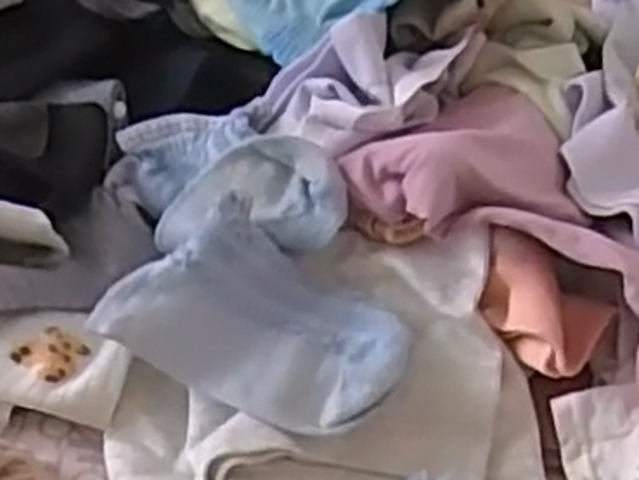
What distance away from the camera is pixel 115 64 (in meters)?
0.609

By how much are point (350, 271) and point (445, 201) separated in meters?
0.061

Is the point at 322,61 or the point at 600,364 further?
the point at 322,61

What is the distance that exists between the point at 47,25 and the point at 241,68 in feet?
0.377

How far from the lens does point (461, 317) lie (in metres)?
0.463

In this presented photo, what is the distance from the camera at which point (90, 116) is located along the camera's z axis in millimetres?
567

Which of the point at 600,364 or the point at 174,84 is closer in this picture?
the point at 600,364

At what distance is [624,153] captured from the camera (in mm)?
502

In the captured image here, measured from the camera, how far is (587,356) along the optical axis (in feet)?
1.561

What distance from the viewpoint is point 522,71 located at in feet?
1.758

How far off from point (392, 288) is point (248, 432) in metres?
0.094

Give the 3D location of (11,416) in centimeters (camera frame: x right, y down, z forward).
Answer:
(-13.9, 8.0, 48.0)

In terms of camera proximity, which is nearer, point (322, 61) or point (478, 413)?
point (478, 413)

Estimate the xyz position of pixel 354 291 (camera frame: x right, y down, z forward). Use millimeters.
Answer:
(16, 24, 487)

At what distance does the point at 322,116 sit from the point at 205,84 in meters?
0.122

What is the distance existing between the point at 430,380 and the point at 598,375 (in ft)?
0.257

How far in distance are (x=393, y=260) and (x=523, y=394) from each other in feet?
0.268

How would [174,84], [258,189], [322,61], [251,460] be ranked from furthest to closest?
1. [174,84]
2. [322,61]
3. [258,189]
4. [251,460]

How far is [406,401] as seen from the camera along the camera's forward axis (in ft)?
1.531

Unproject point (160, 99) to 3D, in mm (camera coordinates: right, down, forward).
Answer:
(-91, -80, 610)

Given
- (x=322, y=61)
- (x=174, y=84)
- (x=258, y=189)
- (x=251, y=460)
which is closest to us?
(x=251, y=460)

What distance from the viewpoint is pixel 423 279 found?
47.6cm

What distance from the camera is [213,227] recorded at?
459 mm
